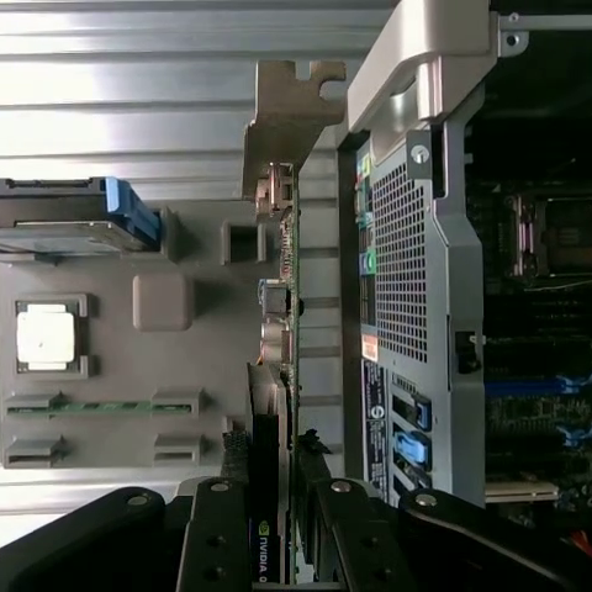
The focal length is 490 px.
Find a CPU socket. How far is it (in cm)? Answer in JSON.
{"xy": [566, 231], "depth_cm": 37.5}
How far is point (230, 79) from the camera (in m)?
0.386
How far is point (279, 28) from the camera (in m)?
0.386
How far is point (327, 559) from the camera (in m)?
0.091
